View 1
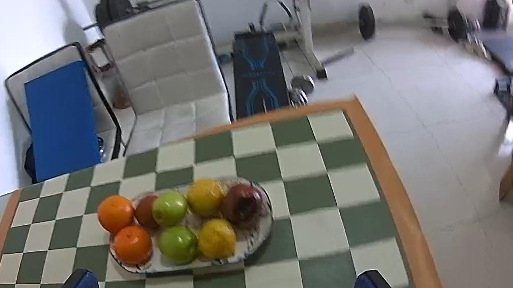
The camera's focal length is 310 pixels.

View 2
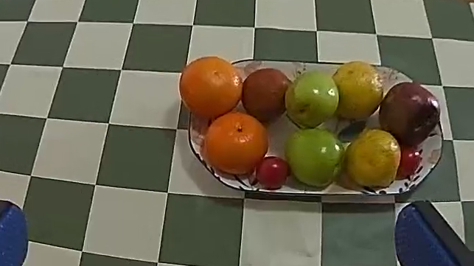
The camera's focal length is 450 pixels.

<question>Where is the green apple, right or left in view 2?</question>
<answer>Right.</answer>
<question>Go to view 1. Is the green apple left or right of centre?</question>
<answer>Left.</answer>
